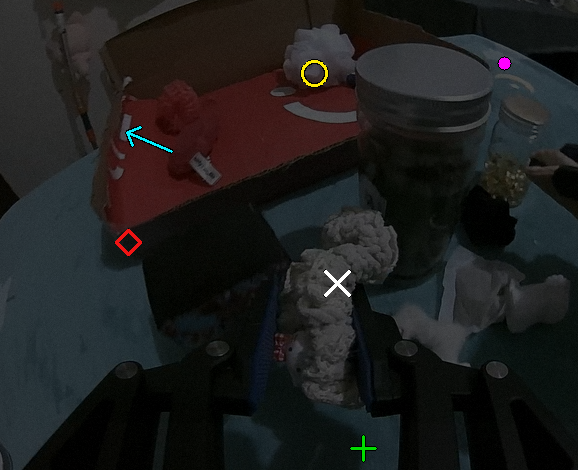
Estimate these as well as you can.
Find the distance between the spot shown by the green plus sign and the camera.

12.6 cm

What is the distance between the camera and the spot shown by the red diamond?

20.8 cm

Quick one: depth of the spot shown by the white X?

10.0 cm

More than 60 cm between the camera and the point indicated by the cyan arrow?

no

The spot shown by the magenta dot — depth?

35.1 cm

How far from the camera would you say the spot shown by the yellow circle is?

31.7 cm

